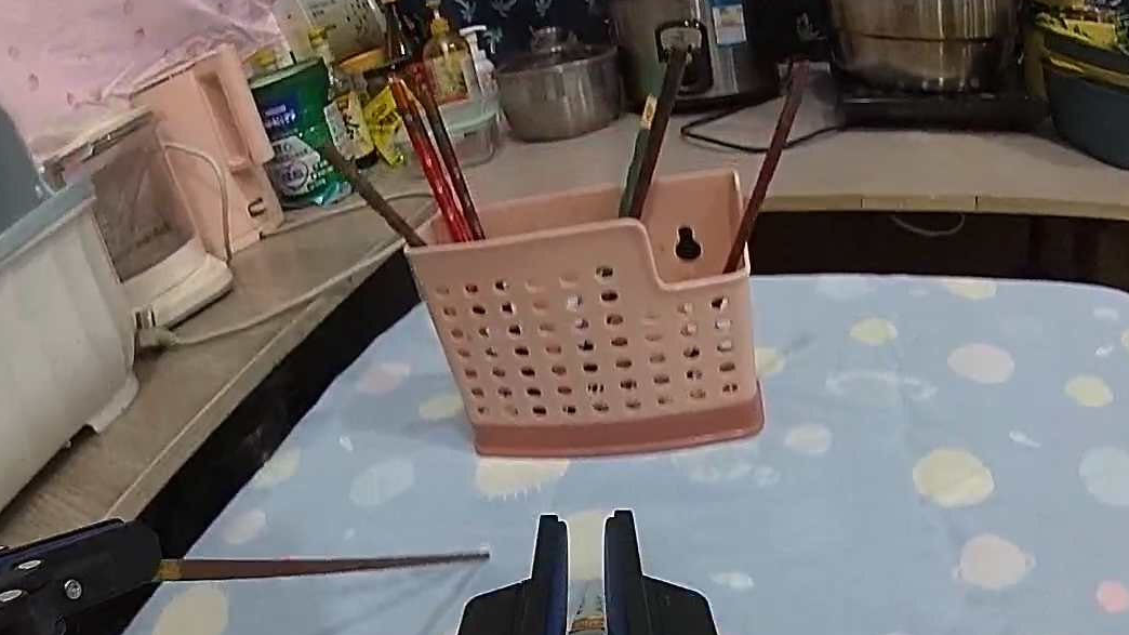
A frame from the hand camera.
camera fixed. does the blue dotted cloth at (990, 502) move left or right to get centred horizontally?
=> left
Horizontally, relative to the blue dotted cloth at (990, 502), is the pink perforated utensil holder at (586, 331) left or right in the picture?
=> left
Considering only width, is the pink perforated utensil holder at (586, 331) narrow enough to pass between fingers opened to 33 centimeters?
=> Yes
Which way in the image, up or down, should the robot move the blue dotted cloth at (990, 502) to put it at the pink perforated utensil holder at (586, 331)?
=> up
